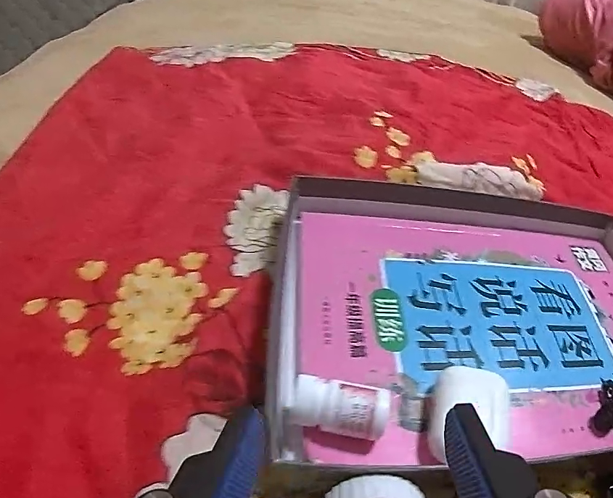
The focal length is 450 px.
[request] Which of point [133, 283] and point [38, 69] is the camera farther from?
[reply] point [38, 69]
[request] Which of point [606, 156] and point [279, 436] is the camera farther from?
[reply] point [606, 156]
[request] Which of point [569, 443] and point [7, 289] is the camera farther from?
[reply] point [7, 289]
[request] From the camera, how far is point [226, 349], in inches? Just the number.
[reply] 9.6
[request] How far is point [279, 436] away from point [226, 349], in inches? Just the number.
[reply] 2.6
